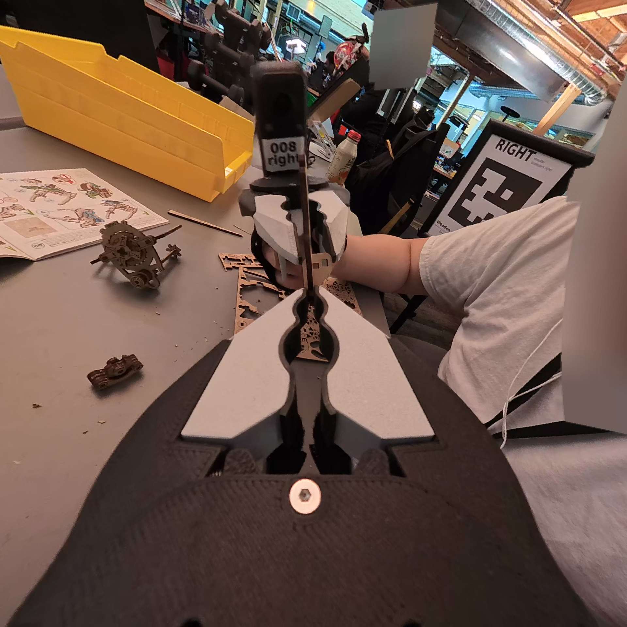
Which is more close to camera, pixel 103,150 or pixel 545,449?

pixel 545,449

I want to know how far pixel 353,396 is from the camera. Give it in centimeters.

7.5

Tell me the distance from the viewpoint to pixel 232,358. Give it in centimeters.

8.8

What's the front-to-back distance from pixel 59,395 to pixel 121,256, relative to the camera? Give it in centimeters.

6.5

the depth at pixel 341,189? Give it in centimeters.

23.3

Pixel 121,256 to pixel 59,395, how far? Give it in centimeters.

12.5

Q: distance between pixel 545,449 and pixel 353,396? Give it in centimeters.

29.4

